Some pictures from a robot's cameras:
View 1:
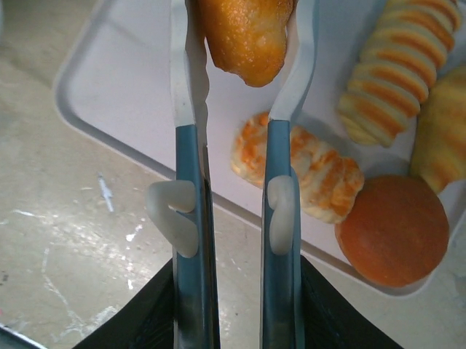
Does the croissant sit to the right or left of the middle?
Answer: Right.
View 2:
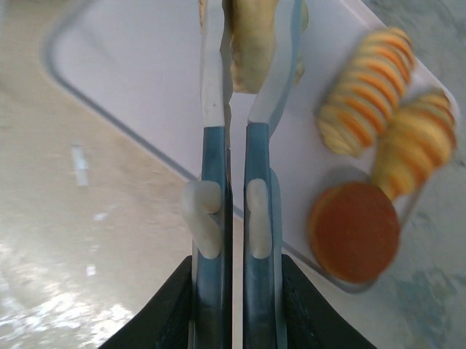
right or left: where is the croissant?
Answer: Right.
